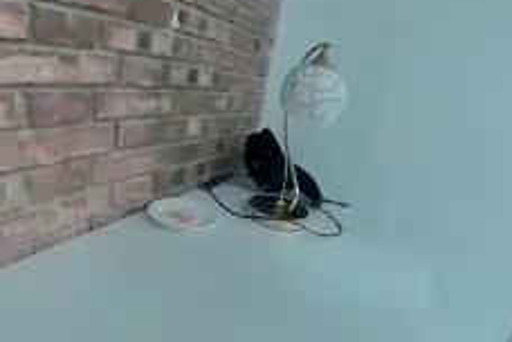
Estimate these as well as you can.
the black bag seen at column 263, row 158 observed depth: 36 inches
